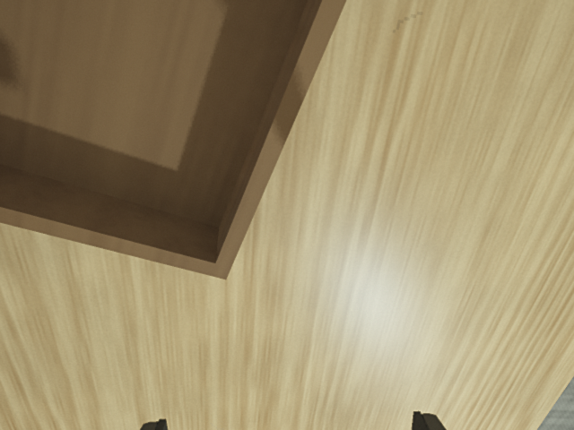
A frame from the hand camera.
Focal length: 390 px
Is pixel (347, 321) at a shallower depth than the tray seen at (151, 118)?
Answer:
No.
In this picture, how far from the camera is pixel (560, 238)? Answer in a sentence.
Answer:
Along the camera's viewing axis, pixel (560, 238) is 13.8 cm out.
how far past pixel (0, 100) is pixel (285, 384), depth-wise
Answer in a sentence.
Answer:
The extra depth of pixel (285, 384) over pixel (0, 100) is 6.9 cm.
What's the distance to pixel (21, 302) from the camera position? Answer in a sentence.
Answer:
The camera is separated from pixel (21, 302) by 12.8 cm.
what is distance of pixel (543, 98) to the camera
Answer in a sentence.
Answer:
In this image, the depth of pixel (543, 98) is roughly 11.1 cm.
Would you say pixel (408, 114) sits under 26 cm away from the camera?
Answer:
Yes.
